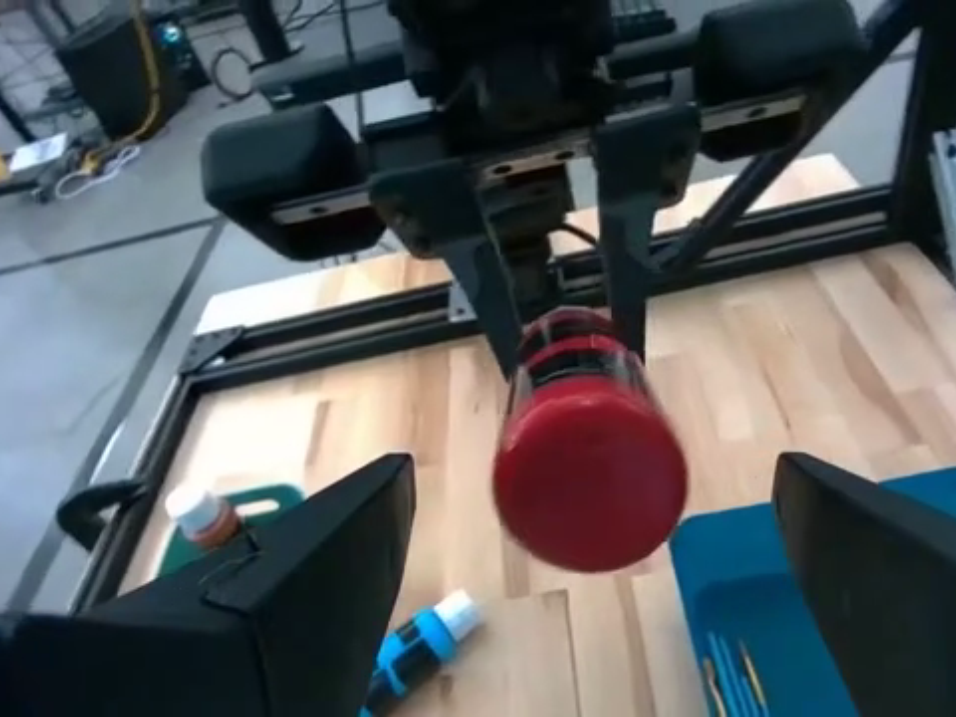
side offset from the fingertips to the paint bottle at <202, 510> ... Left 23.4 cm
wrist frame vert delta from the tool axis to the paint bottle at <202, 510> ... Down 18.1 cm
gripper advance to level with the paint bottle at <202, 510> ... 27.1 cm
